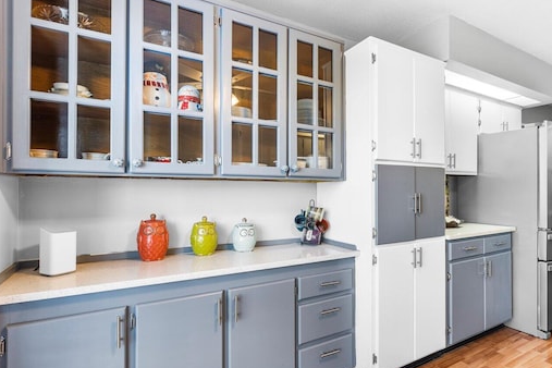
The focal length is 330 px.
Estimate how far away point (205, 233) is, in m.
2.047
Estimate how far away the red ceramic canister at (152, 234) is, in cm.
187.5
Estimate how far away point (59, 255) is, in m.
1.543
